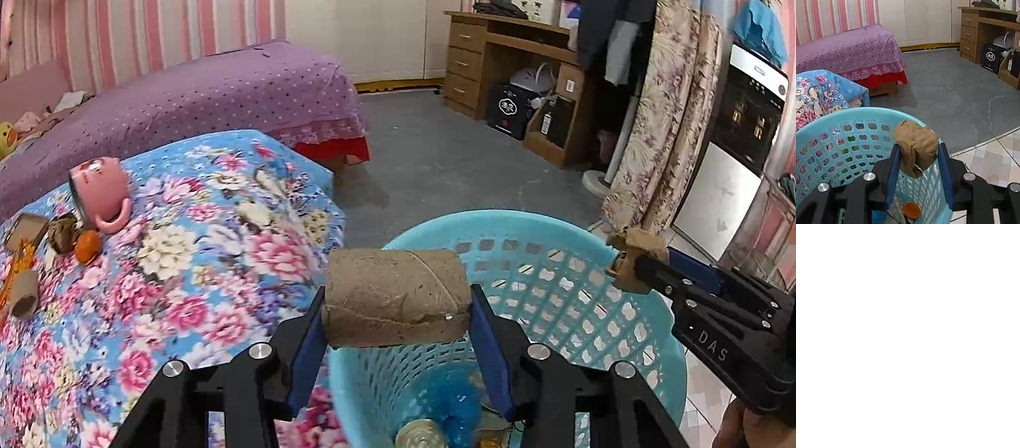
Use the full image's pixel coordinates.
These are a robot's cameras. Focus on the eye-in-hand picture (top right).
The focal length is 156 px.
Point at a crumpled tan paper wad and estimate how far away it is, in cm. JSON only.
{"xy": [916, 146], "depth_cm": 11.7}
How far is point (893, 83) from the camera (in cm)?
116.7
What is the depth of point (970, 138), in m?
0.843
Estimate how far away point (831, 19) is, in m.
2.209
